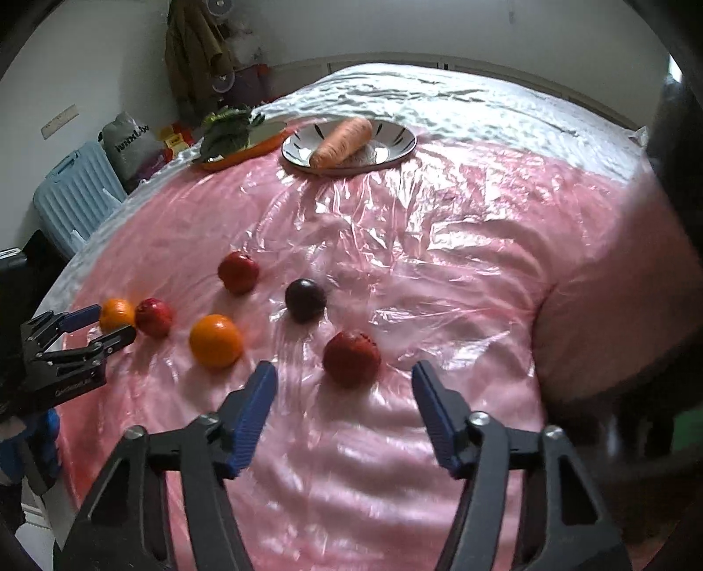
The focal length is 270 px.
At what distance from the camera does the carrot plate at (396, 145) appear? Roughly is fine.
The camera is 35 centimeters from the carrot plate at (396, 145).
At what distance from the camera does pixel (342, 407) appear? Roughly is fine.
The camera is 14 centimeters from pixel (342, 407).
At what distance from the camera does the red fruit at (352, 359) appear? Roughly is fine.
The camera is 14 centimeters from the red fruit at (352, 359).
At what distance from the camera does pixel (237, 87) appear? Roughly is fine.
The camera is 139 centimeters from pixel (237, 87).
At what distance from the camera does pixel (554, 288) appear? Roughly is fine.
The camera is 17 centimeters from pixel (554, 288).
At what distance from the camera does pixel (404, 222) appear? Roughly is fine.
The camera is 22 centimeters from pixel (404, 222).
